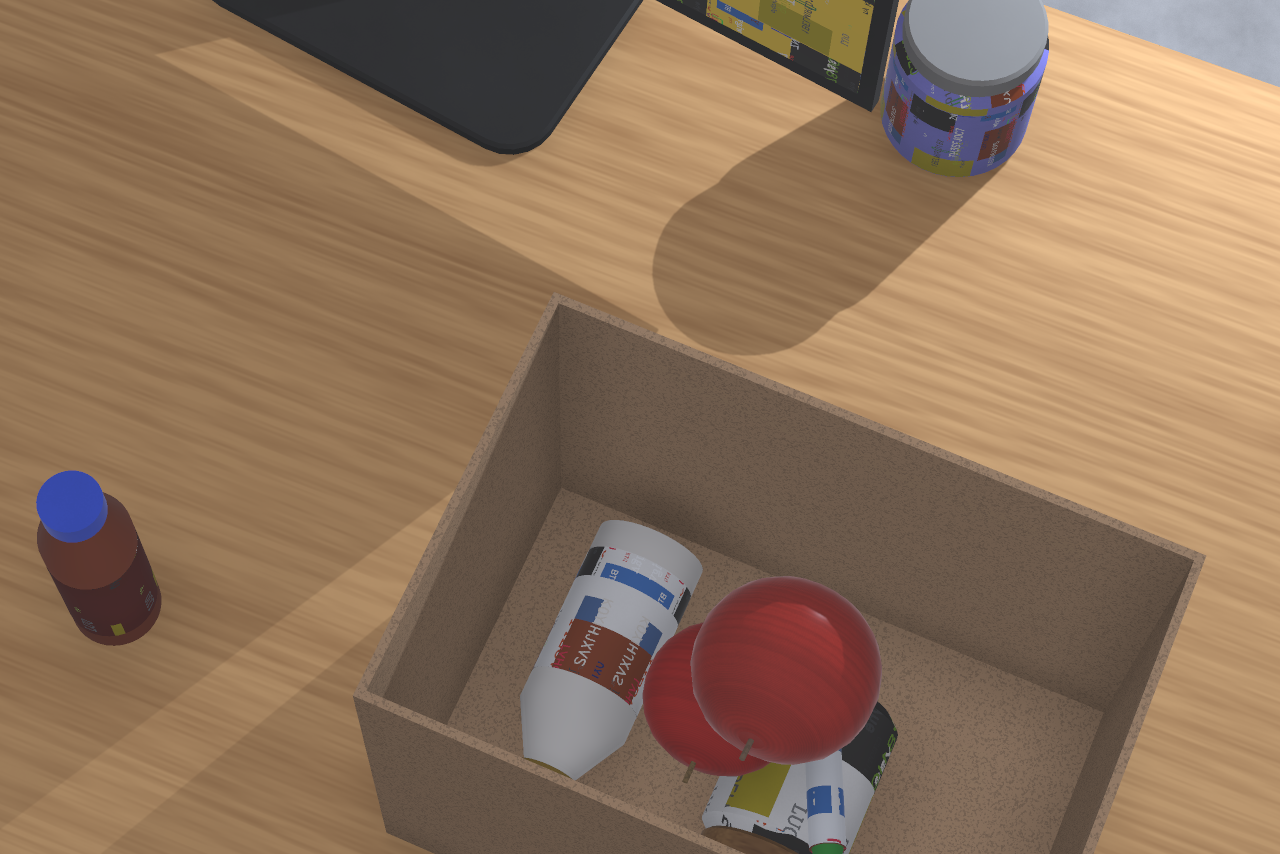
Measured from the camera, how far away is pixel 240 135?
4.879ft

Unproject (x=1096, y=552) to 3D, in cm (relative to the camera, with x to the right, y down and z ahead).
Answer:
(19.7, 5.4, 120.4)

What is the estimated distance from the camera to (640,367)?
48.59 inches

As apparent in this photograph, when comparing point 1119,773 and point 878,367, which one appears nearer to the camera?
point 1119,773

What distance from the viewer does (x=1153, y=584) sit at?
120.9 centimetres

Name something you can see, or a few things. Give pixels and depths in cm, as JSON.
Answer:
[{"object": "bottle", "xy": [96, 559], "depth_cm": 127.8}]

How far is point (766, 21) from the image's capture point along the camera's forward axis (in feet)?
4.538

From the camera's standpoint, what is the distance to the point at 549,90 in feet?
4.890

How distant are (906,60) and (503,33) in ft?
0.744

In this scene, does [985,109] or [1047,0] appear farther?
[1047,0]

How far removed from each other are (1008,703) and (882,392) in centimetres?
17.6

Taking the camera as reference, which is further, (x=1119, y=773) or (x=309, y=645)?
(x=309, y=645)

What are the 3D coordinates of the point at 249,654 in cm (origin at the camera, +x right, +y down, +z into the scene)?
(-19.2, 11.2, 137.5)

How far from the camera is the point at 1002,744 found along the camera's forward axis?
4.469ft

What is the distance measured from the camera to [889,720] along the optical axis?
1.309 meters

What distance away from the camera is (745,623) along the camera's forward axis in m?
1.174

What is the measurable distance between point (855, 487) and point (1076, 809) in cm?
18.1

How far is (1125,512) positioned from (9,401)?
571 millimetres
